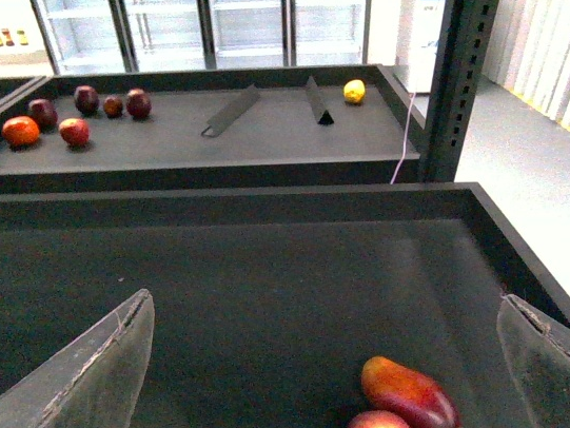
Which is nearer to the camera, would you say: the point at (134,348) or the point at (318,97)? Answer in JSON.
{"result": "point at (134,348)"}
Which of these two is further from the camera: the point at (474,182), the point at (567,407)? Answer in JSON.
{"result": "point at (474,182)"}
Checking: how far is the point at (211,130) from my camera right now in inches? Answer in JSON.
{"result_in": 46.1}
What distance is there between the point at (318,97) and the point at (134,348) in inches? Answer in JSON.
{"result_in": 50.7}
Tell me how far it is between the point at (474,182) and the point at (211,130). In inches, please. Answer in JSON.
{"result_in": 27.5}
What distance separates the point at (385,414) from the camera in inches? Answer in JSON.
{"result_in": 17.2}
